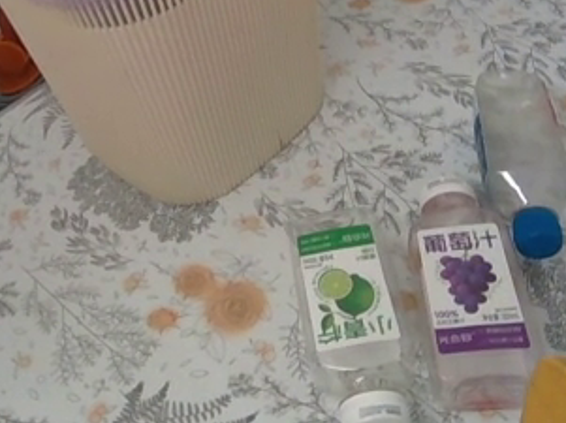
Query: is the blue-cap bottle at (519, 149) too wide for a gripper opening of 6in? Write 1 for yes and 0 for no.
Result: 0
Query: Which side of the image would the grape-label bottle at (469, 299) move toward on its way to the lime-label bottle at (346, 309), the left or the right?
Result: Left
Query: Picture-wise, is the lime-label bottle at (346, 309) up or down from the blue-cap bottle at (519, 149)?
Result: Down
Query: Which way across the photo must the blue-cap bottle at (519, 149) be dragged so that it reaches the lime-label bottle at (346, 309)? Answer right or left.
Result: Left
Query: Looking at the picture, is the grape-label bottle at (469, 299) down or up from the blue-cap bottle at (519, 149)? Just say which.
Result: Down
